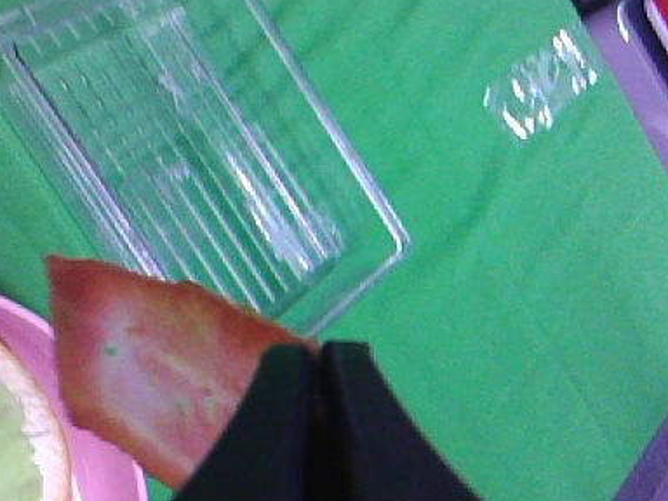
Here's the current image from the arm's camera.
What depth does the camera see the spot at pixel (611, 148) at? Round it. 26 inches
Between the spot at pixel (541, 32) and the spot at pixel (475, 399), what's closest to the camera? The spot at pixel (475, 399)
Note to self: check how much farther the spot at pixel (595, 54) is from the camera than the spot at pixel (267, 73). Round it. 8 inches
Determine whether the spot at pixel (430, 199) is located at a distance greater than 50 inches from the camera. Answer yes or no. No
